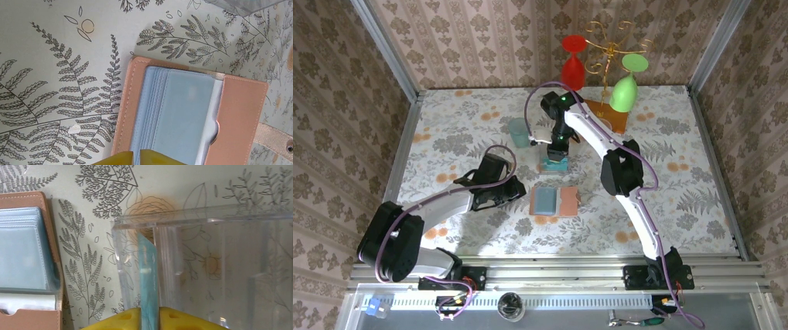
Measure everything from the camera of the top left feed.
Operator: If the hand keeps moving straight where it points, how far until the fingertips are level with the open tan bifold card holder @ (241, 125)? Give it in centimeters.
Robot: 9.9
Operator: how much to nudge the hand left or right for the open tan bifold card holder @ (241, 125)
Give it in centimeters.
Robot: right 10.1
